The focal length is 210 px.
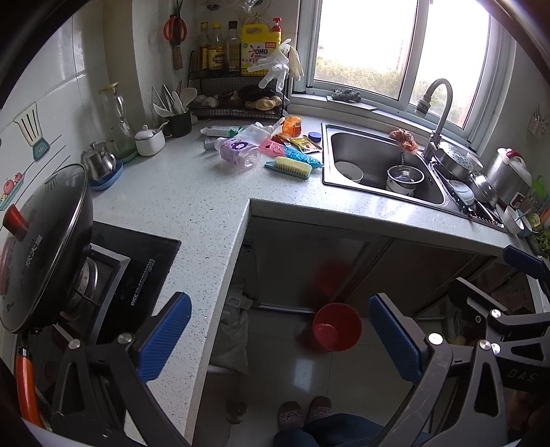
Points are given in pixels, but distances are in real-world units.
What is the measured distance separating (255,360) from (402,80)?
1.45 metres

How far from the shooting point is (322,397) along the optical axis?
73.3cm

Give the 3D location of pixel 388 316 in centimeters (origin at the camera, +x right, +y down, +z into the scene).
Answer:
(5.7, 4.5, 9.1)

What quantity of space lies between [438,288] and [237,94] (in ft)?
3.66

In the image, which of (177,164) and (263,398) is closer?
(177,164)

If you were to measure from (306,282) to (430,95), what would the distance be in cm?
74.4

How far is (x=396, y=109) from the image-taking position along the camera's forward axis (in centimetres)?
72.5

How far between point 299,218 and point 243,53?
0.62m

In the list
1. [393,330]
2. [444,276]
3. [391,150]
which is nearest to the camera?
[393,330]

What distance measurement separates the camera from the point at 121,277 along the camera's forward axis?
28.3cm

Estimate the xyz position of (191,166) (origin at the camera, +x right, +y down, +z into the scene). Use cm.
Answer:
(-22.4, -16.2, 49.9)

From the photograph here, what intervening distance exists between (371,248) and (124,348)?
0.55 m

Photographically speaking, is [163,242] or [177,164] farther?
[177,164]

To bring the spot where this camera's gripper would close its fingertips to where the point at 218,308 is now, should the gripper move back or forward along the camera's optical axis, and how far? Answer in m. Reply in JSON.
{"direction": "forward", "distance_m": 0.169}

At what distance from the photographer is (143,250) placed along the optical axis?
32.4cm

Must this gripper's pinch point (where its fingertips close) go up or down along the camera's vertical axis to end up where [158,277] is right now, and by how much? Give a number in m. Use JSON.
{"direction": "down", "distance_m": 0.045}

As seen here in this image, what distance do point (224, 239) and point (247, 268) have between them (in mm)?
336

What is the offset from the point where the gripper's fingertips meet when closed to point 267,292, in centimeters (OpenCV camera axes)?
(-4.1, 22.5, 69.9)

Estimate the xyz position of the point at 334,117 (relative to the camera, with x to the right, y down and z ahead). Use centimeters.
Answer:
(23.2, -45.8, 75.6)

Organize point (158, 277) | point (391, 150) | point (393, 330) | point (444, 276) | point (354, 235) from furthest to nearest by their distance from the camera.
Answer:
point (391, 150) → point (444, 276) → point (354, 235) → point (158, 277) → point (393, 330)

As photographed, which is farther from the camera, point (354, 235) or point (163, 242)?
point (354, 235)

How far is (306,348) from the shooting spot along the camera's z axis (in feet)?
2.94

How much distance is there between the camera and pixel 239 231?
1.263 ft

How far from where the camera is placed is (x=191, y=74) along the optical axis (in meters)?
0.59

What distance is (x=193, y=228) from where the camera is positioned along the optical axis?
371 millimetres

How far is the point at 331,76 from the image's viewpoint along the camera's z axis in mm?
715

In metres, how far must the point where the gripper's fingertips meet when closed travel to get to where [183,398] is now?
0.24
